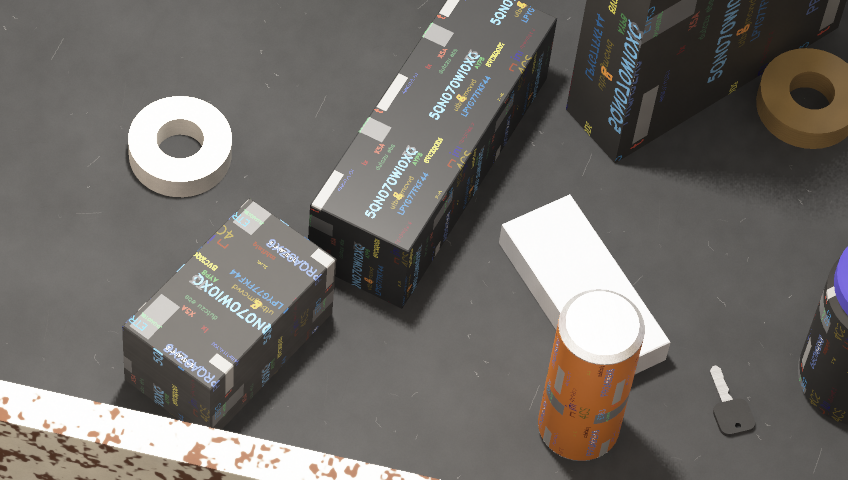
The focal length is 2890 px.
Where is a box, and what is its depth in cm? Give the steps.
Pixel: (229, 318)
Endpoints: (152, 399), (305, 237)
Span in the image = sqrt((305 - 152)^2 + (399 - 237)^2) = 223 px
True span: about 14.3 cm
Distance = focal length * true span / span in the image = 2890 * 14.3 / 223 = 185.3 cm
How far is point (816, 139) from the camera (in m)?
1.99
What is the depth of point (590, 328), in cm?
175.5
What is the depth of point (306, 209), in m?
1.95
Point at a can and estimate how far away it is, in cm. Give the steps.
Pixel: (590, 374)
Endpoints: (549, 364), (631, 385)
Span in the image = sqrt((631 - 549)^2 + (385 - 364)^2) = 85 px
True span: about 5.2 cm
Distance = focal length * true span / span in the image = 2890 * 5.2 / 85 = 176.8 cm
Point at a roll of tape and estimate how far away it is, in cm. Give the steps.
Pixel: (180, 170)
Endpoints: (128, 146), (231, 146)
Span in the image = 231 - 128 = 103 px
True span: about 6.9 cm
Distance = focal length * true span / span in the image = 2890 * 6.9 / 103 = 193.6 cm
